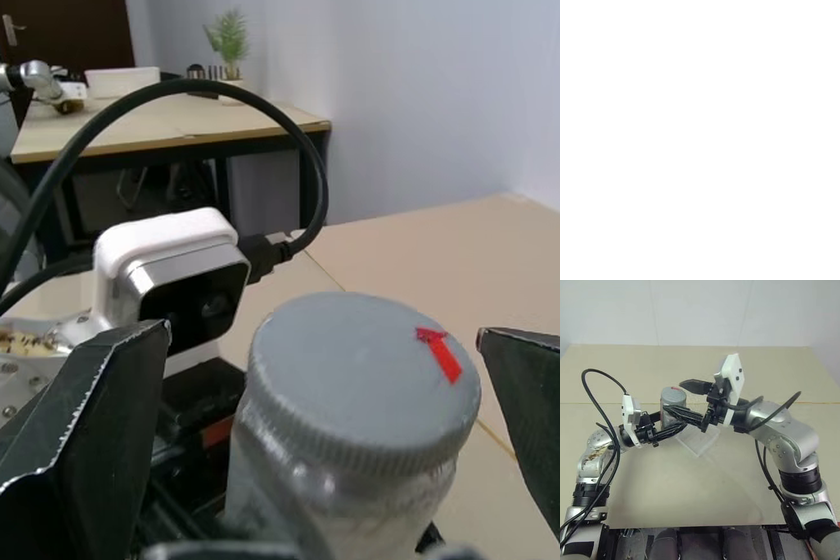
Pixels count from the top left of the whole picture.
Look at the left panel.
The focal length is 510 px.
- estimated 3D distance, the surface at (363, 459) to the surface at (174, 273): 3.6 inches
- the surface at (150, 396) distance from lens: 3.6 inches
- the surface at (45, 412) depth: 2.5 inches
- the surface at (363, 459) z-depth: 3.7 inches
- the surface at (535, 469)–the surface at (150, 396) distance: 2.6 inches
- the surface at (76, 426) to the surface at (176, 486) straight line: 4.9 inches
